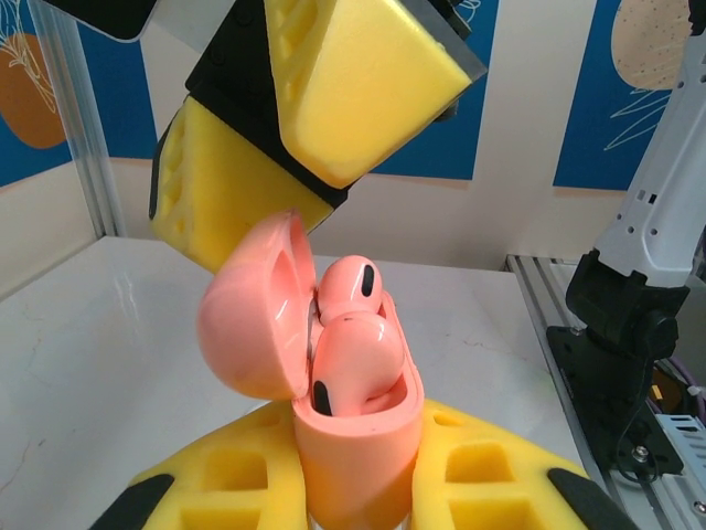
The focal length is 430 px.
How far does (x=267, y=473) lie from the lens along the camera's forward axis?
0.06m

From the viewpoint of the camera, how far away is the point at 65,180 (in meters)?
0.71

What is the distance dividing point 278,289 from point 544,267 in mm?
706

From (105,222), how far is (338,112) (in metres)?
0.85

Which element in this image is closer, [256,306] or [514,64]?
[256,306]

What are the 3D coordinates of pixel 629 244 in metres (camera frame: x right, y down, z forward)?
(0.233, -0.015, 0.363)

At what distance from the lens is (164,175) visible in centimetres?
12.4

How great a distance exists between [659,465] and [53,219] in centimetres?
85.1

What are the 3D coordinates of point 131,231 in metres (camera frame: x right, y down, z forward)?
(-0.424, -0.060, 0.822)

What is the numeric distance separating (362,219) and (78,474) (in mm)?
520

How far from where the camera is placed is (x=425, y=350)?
51.0cm

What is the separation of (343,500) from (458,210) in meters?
0.68

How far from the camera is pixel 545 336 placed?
21.28 inches

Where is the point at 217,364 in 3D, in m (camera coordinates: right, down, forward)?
(-0.019, 0.014, 0.059)

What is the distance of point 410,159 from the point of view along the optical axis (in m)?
0.68

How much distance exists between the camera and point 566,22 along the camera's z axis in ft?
1.87

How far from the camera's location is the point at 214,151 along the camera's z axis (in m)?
0.12

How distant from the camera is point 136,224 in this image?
0.81m

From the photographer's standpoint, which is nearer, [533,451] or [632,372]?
[533,451]

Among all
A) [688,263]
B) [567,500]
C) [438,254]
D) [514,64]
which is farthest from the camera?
[438,254]

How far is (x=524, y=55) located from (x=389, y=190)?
271mm

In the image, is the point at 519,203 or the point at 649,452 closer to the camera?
the point at 649,452

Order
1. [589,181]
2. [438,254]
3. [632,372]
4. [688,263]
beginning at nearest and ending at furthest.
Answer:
[688,263], [632,372], [589,181], [438,254]
